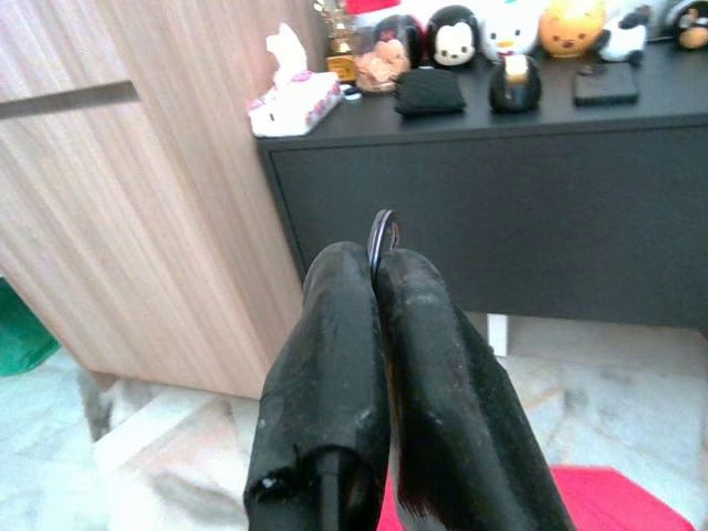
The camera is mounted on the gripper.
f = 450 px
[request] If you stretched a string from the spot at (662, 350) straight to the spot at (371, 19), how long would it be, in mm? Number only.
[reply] 875
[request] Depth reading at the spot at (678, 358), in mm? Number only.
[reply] 900
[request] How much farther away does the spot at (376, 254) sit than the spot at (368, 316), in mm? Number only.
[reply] 25
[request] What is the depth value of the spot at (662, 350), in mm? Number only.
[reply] 923
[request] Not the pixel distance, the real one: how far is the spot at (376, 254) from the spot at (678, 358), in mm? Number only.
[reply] 1062
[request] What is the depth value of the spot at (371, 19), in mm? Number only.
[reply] 777
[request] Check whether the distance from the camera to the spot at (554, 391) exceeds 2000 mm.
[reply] no
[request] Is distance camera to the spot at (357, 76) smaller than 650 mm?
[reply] no
